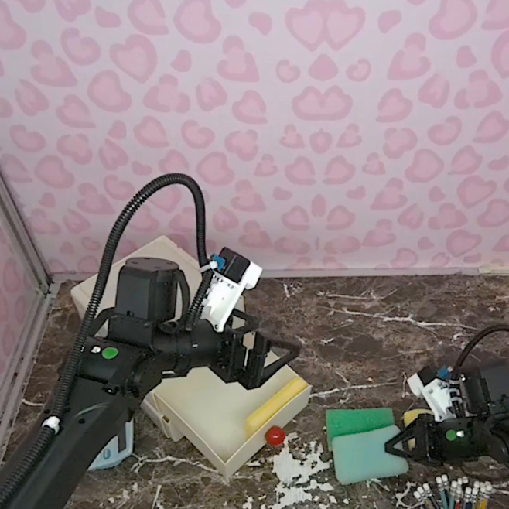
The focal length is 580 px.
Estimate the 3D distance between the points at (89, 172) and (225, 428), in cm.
54.3
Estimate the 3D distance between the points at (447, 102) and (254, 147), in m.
0.343
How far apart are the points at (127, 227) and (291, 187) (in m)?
0.637
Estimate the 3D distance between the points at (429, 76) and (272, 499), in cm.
73.3
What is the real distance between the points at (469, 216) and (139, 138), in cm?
65.5
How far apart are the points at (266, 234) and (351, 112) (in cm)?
30.7
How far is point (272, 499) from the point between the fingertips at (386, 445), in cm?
19.9
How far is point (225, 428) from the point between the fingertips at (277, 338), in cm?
23.8
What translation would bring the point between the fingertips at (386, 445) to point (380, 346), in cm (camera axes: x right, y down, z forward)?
2.6, -14.5, 21.7
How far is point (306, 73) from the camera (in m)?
0.949
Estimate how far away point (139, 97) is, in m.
0.972
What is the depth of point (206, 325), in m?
0.683
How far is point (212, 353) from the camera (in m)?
0.672
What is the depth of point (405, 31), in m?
0.902
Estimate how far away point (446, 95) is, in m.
0.982
